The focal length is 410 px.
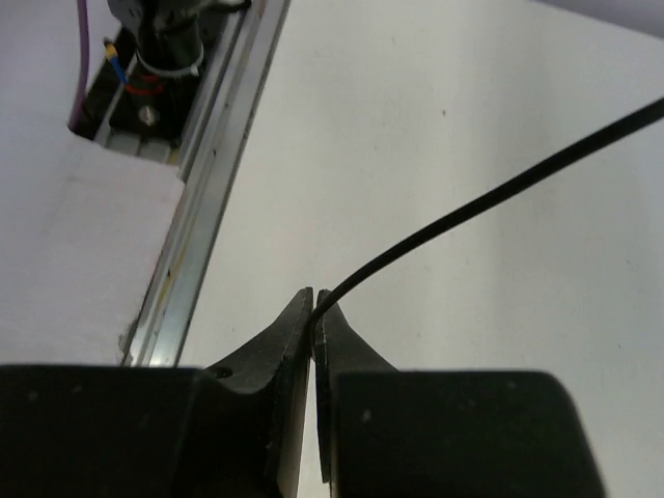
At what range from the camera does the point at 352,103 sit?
456mm

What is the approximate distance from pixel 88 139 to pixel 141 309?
18.1 centimetres

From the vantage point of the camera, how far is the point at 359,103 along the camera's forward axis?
0.458m

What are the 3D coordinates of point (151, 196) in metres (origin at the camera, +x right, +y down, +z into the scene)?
(-0.169, -0.055, 0.378)

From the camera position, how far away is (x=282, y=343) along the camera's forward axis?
0.307ft

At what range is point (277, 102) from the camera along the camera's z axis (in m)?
0.440

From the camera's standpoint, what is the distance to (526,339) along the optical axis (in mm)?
389

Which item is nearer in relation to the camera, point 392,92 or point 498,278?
point 498,278

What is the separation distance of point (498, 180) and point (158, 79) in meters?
0.377

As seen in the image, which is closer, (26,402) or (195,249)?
(26,402)

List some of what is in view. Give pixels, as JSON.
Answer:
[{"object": "cord", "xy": [498, 191]}]

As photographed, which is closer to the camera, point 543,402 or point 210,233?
point 543,402

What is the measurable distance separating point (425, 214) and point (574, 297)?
17.5 cm

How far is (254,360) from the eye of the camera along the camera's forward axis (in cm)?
8.3

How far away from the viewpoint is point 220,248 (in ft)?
1.217

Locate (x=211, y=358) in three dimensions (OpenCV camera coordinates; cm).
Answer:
(-10.0, 8.6, 33.6)

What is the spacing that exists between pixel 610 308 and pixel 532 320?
9.4 cm

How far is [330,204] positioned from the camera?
0.406 meters
